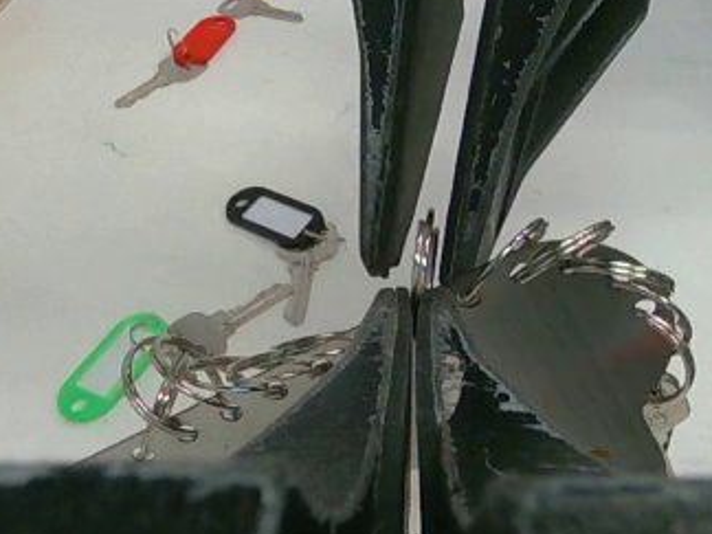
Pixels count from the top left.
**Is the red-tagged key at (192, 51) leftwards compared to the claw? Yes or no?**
yes

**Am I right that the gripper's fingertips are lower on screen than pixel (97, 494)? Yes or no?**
no

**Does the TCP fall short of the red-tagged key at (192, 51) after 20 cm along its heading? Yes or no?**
yes

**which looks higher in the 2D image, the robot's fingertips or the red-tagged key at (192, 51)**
the red-tagged key at (192, 51)

